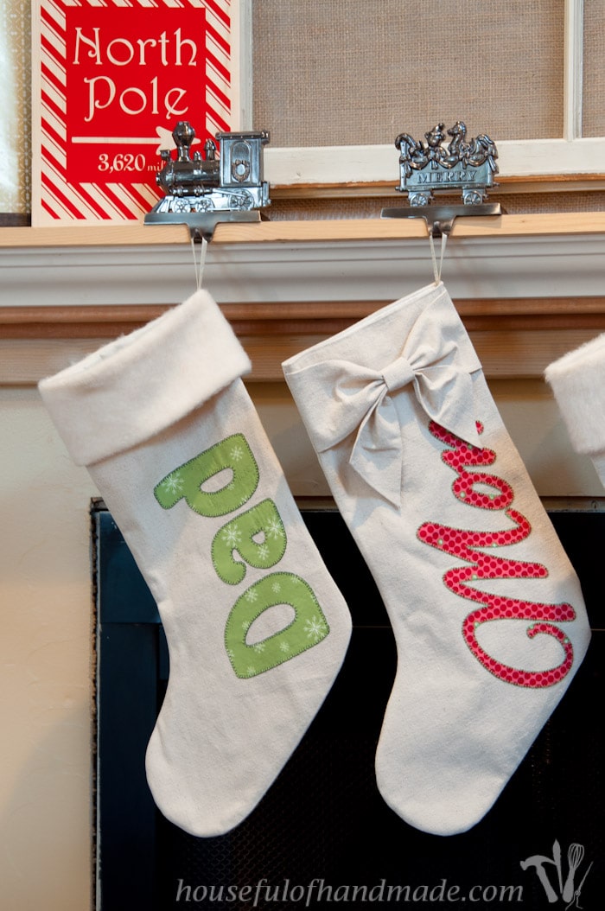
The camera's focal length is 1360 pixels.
the metal mantel clip @ <212, 181> span across: 0.10 metres
the white canvas christmas stocking @ <442, 552> longest visible dimension: 0.45 metres
width (the white canvas christmas stocking @ <442, 552>): 0.16 metres
